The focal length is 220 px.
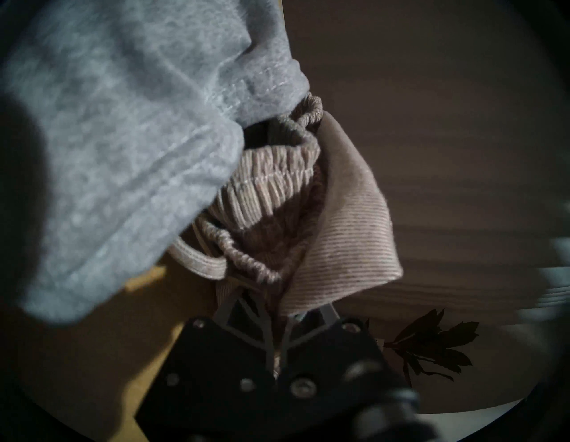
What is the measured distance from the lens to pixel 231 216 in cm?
10.2

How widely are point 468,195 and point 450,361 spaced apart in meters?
0.795

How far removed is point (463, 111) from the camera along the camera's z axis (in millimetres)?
592

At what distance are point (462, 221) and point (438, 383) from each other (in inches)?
34.65

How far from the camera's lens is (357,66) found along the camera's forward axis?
24.45 inches

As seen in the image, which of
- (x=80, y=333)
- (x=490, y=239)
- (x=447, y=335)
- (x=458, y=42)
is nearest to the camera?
(x=80, y=333)

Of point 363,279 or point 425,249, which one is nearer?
point 363,279

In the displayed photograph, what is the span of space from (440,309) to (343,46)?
4.591 ft

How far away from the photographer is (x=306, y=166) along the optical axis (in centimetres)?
10.4

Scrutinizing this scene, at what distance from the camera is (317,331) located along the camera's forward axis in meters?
0.076

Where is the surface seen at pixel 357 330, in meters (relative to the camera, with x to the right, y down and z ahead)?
(0.028, 0.040, 0.075)

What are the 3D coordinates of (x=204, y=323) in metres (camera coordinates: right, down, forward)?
(-0.029, 0.039, 0.078)

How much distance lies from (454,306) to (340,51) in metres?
1.385

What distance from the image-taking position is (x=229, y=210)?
10.1 centimetres

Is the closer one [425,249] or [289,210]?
[289,210]

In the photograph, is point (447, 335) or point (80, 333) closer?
point (80, 333)

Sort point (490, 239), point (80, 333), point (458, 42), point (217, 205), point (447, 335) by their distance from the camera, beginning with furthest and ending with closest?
point (447, 335) → point (490, 239) → point (458, 42) → point (217, 205) → point (80, 333)

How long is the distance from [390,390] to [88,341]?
101 mm

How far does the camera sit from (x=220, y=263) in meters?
0.105

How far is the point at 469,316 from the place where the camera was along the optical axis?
43.38 inches

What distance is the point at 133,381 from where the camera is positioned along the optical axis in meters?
0.081

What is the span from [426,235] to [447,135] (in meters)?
0.431

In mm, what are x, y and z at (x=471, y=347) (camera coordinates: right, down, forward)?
(1203, 808, 1087)
